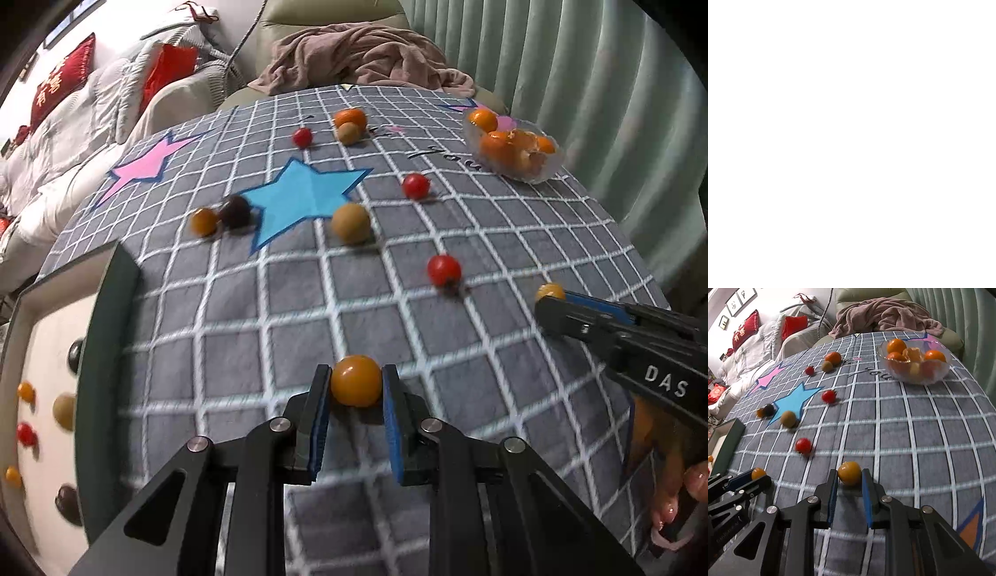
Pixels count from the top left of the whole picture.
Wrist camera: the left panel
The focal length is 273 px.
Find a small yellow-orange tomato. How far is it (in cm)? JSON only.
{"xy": [356, 389], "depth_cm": 10.7}
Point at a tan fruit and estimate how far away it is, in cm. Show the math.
Location: (351, 222)
Endpoints: (346, 203), (355, 246)
Size in pixels = sqrt((355 - 346)^2 + (246 - 203)^2) = 44 px
Actual size ≈ 2.8 cm
Distance from the camera = focal length * actual size / size in pixels = 273 * 2.8 / 44 = 17.4 cm
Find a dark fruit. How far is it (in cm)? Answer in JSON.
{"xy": [236, 211], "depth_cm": 17.9}
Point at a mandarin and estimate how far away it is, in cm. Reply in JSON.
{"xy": [351, 118], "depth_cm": 25.6}
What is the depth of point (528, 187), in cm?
23.5
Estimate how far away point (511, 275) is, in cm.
16.5
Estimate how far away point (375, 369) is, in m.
0.113
